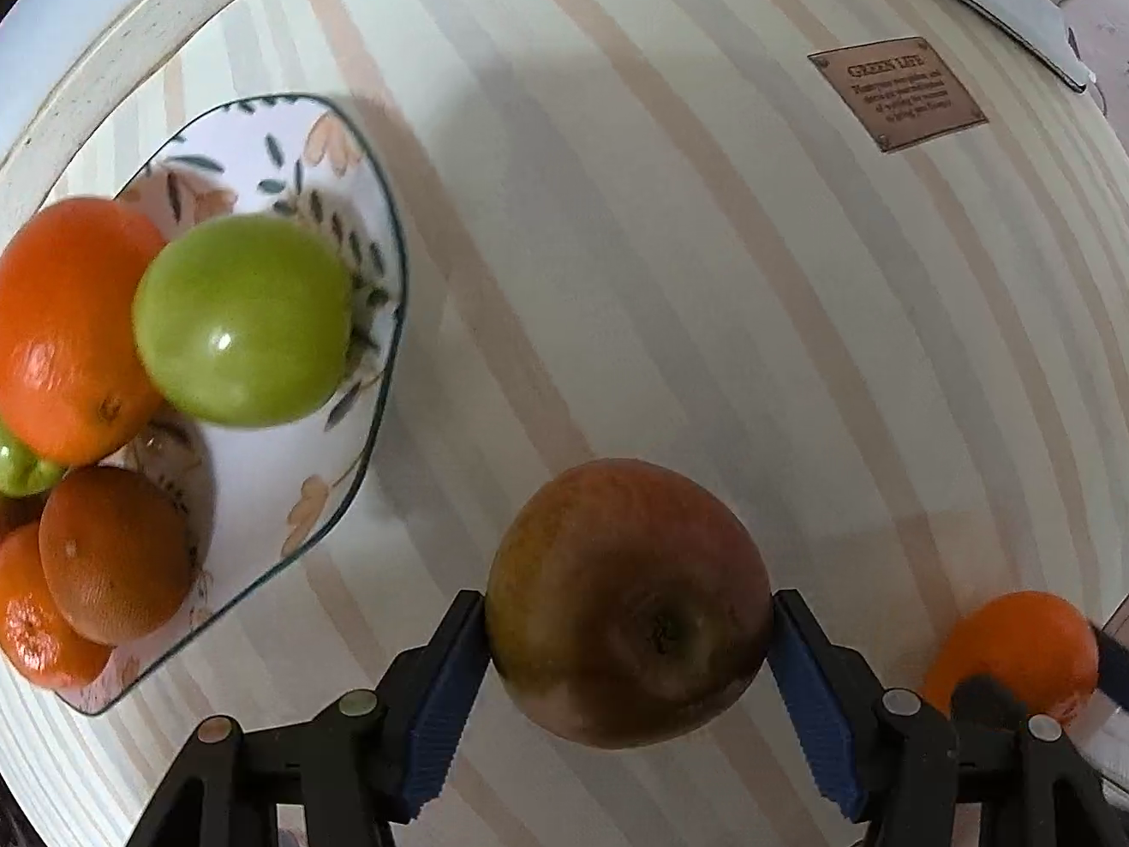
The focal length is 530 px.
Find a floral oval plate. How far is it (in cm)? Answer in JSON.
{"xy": [258, 498], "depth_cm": 12.9}
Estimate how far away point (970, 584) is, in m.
0.152
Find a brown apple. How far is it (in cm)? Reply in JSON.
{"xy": [629, 618], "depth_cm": 8.8}
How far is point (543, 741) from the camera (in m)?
0.145
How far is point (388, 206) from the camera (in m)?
0.110
